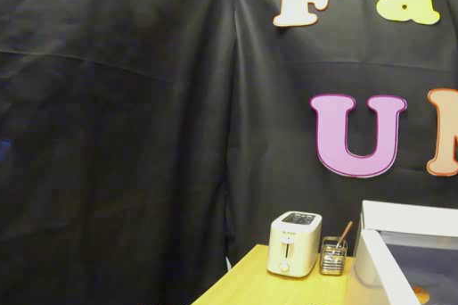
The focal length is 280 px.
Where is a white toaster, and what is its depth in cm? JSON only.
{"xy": [294, 232], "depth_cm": 64.5}
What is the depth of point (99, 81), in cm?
53.1
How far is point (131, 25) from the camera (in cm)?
57.7
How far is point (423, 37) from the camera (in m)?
0.649
